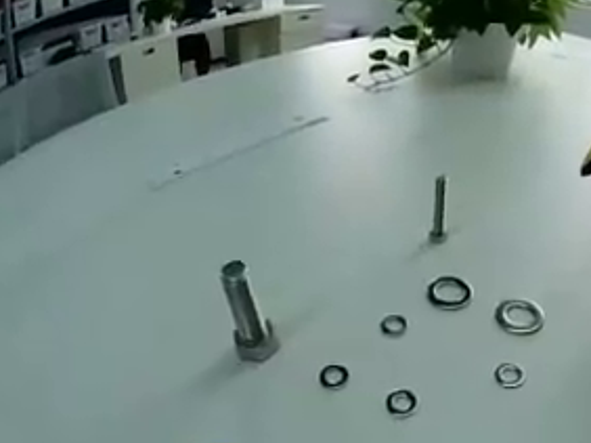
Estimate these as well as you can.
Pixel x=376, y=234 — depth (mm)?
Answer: 406 millimetres
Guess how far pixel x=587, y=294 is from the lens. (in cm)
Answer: 28.9 centimetres
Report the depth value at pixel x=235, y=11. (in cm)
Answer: 350.4 centimetres
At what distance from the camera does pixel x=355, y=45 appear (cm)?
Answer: 130.9 centimetres
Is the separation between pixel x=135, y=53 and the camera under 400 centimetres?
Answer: yes
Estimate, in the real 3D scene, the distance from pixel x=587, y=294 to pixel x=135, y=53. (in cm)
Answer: 269.8 centimetres
